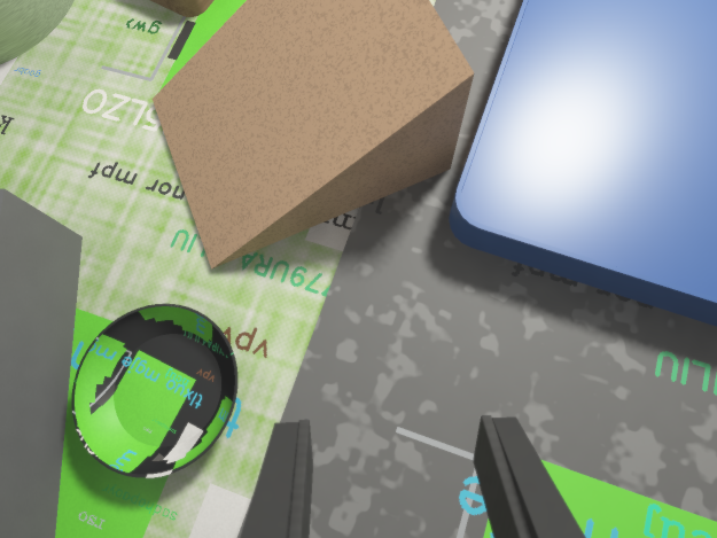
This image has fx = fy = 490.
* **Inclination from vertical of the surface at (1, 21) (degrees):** 5 deg
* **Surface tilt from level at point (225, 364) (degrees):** 49 deg
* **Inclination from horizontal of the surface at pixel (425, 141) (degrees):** 90 deg
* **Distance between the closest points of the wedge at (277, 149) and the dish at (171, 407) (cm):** 2cm
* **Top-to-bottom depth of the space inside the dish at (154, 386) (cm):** 1cm
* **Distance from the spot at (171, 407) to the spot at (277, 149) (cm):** 10cm
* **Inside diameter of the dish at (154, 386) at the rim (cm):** 6cm
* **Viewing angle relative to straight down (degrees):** 18 deg
